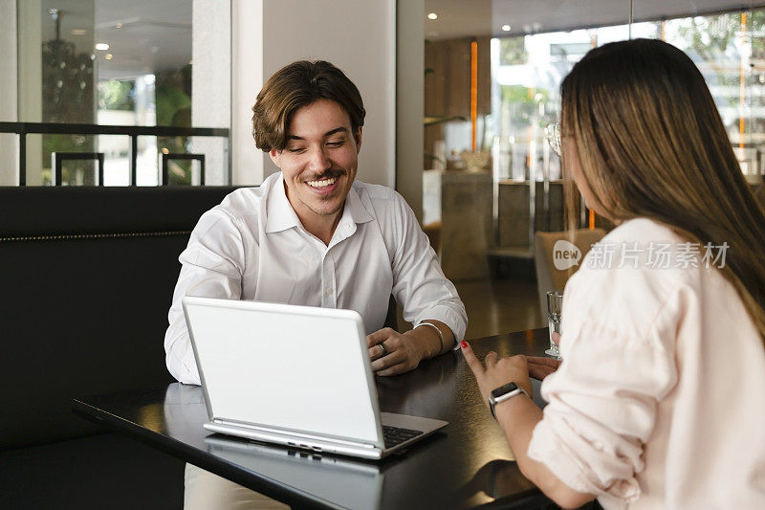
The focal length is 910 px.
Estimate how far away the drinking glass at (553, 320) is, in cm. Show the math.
Edges: (554, 291), (553, 358)
Actual span: about 14.3 cm
Span in pixels = sqrt((554 - 553)^2 + (358 - 291)^2) = 67 px
Distance = focal length * actual span / span in pixels = 910 * 14.3 / 67 = 194.2 cm
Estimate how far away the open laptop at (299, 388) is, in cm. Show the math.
Edges: (205, 401), (447, 423)
Actual span: about 34.1 cm
Span in pixels = sqrt((447 - 205)^2 + (423 - 401)^2) = 243 px
Distance = focal length * actual span / span in pixels = 910 * 34.1 / 243 = 127.7 cm
